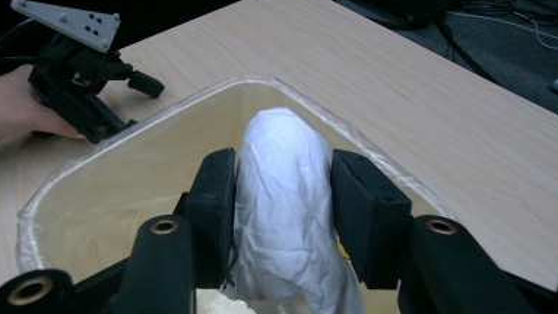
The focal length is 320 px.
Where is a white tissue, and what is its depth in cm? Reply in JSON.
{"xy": [291, 266], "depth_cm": 8.2}
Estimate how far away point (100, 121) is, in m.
0.313
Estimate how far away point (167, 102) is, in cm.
40.7
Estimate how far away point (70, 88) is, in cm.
30.3
